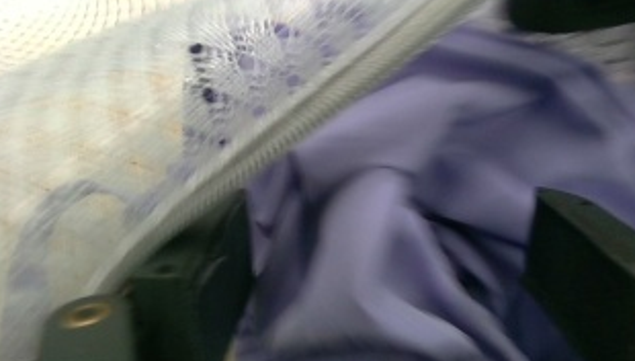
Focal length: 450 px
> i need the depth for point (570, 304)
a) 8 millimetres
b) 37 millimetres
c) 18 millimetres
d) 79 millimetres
d
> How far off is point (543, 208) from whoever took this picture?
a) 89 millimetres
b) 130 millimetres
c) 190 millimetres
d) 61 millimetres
a
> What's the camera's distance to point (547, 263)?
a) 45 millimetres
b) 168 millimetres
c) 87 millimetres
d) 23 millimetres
c
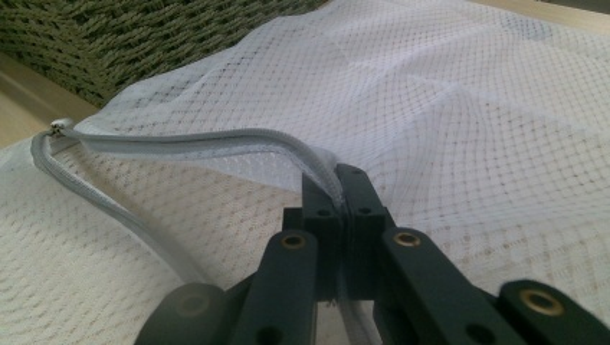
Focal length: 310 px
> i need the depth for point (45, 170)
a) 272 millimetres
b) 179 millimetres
b
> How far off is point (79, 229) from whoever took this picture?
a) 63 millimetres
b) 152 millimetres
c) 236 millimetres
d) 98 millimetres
b
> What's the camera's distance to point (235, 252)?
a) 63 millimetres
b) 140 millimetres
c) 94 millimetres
b
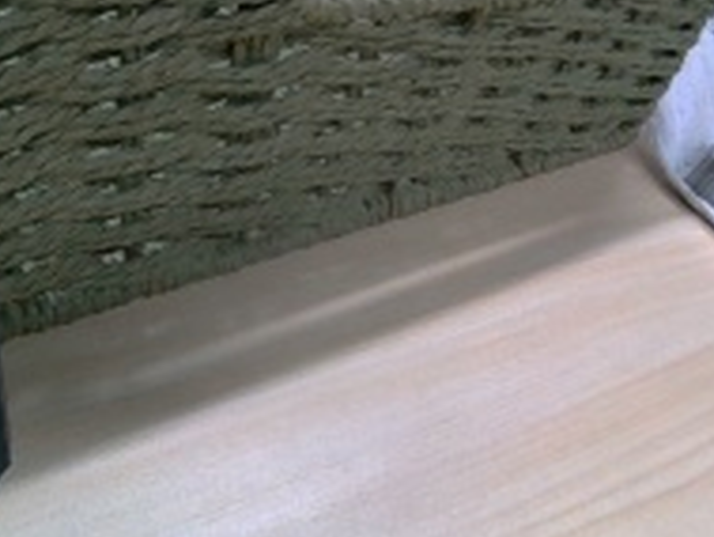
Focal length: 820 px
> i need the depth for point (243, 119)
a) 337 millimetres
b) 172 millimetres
b
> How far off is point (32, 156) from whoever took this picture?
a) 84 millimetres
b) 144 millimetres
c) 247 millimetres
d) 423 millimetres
b
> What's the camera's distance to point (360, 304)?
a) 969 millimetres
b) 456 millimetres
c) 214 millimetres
c
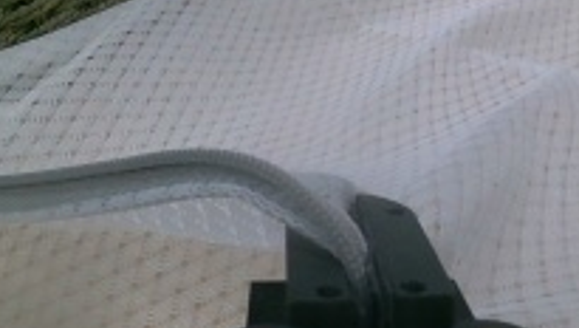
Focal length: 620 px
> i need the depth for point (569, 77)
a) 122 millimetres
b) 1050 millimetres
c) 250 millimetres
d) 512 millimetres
c
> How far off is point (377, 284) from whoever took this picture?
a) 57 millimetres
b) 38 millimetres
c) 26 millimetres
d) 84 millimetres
d
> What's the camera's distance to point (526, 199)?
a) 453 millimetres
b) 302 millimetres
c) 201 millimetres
c
